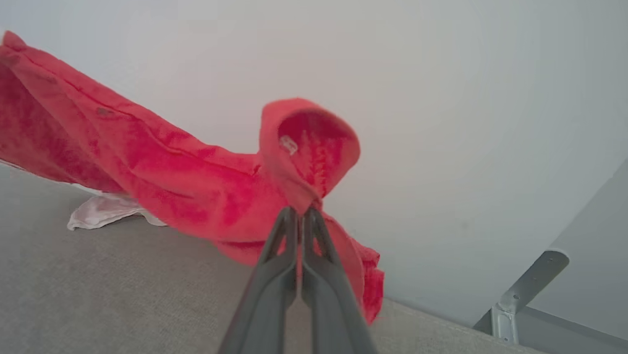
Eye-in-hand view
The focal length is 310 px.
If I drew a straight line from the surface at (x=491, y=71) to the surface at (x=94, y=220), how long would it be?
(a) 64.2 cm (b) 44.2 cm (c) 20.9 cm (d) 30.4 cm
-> b
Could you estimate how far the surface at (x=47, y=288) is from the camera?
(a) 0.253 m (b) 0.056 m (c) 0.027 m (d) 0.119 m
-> a
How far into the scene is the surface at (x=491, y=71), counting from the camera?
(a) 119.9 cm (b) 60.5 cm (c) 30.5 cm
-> c
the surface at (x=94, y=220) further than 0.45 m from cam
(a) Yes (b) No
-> b
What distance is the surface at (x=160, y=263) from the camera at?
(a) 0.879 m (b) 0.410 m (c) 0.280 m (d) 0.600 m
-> c
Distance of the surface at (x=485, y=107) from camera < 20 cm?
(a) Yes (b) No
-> b
